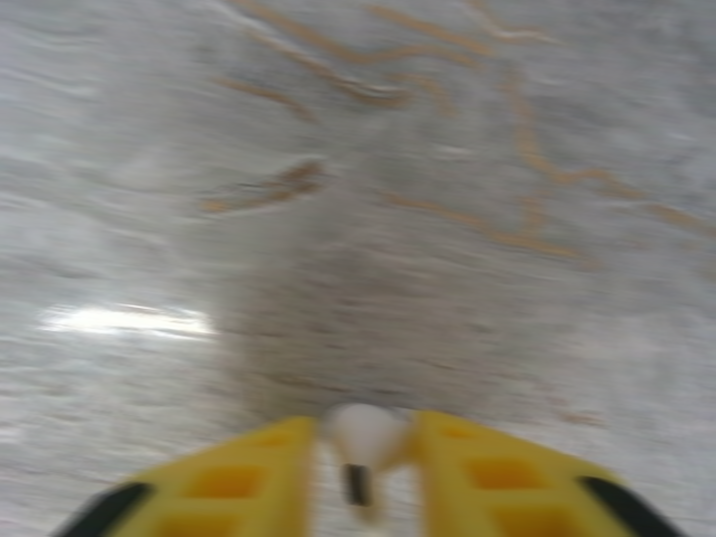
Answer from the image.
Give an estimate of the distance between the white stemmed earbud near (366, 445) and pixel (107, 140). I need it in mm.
76 millimeters.

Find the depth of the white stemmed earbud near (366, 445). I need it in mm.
90 millimeters.

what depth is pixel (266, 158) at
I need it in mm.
80 millimeters.

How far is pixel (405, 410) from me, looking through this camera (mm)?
101 millimeters.

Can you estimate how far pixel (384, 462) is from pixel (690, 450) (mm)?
84 millimeters.

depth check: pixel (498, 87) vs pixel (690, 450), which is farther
Pixel (690, 450).

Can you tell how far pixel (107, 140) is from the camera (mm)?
77 millimeters.

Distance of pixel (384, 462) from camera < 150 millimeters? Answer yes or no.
Yes.

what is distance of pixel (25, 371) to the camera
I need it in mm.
90 millimeters.

